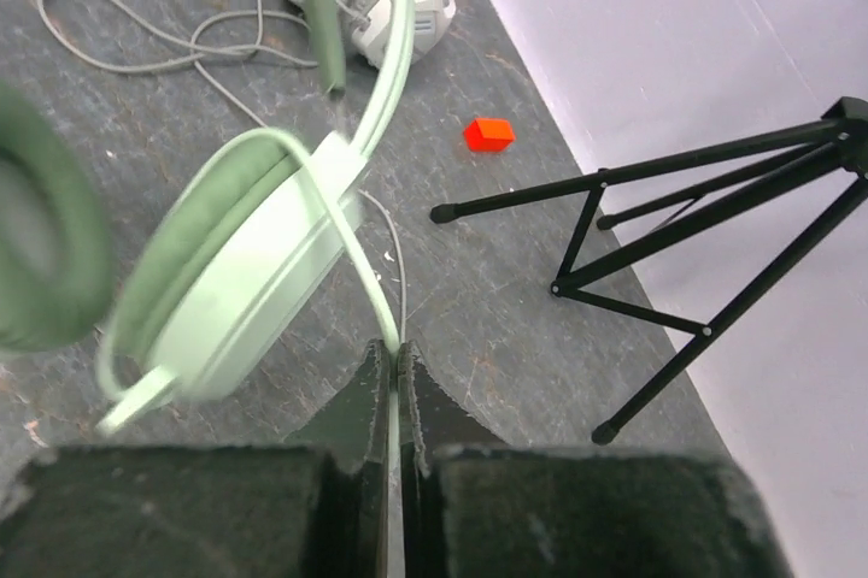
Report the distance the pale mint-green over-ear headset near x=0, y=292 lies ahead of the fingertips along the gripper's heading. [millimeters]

It's 13 mm.

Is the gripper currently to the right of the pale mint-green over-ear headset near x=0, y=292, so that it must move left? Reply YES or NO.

YES

